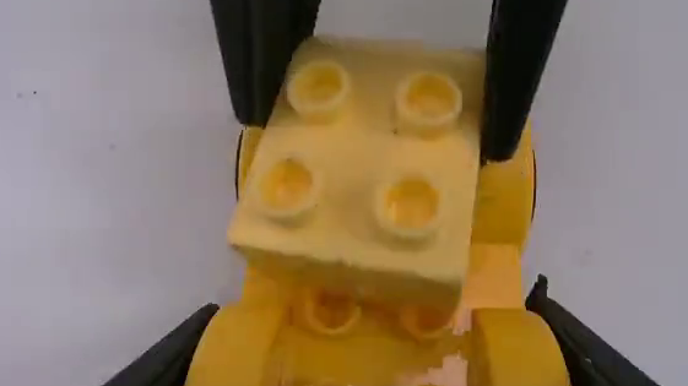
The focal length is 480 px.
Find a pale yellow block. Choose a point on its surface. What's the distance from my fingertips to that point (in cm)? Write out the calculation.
Where the fingertips would meet: pixel (377, 327), depth ≈ 9.5 cm
Pale yellow block: pixel (330, 242), depth ≈ 7.1 cm
Ahead = object depth − fingertip depth = 7.1 − 9.5 = -2.4 cm
Right of the fingertips ≈ -0.7 cm
Down from the fingertips ≈ -2.2 cm
Total distance = √(ahead² + right² + down²) = √((-2.4)² + (-0.7)² + (-2.2)²) = 3.3 cm
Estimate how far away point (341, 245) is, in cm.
7.0
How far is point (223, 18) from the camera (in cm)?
6.9
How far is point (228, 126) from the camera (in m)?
0.13
